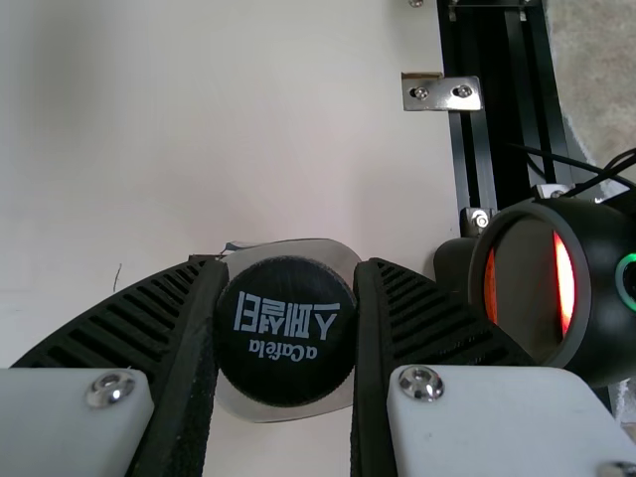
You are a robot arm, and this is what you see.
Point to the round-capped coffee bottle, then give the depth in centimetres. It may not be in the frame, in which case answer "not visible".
x=286, y=333, 10.1 cm
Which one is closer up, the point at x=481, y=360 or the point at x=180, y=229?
The point at x=481, y=360
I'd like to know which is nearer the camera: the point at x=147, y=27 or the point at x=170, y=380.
The point at x=170, y=380
